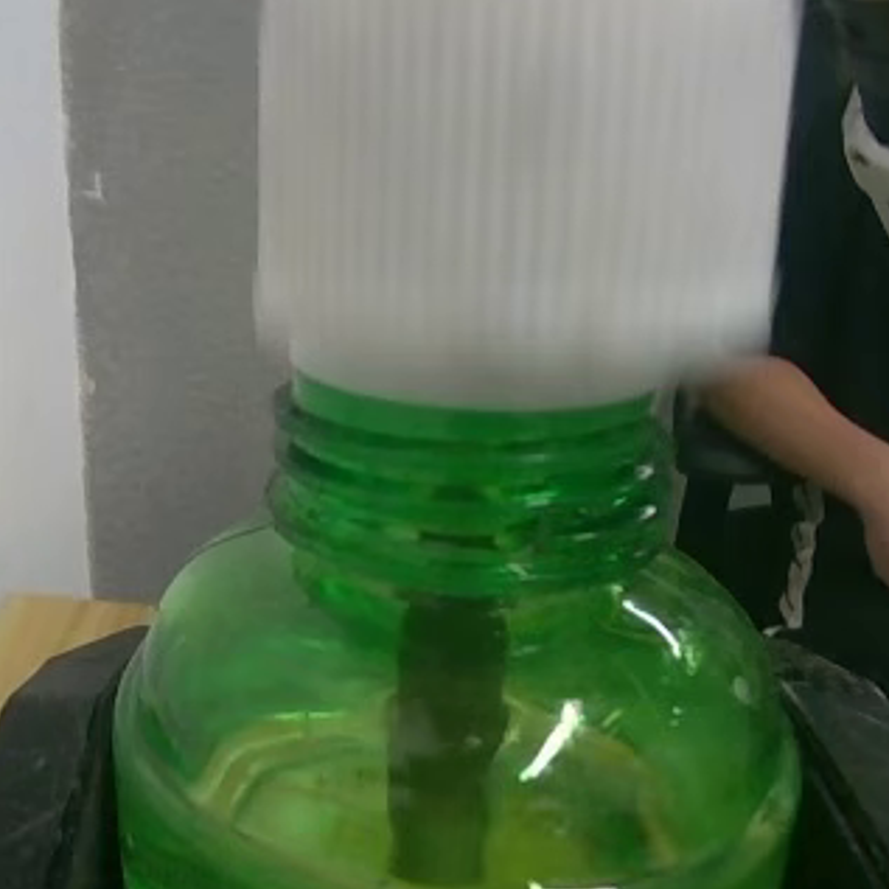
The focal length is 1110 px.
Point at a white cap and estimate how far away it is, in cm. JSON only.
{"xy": [528, 85], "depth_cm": 5.5}
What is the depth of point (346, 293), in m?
0.060
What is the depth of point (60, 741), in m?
0.072
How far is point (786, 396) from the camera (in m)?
0.924
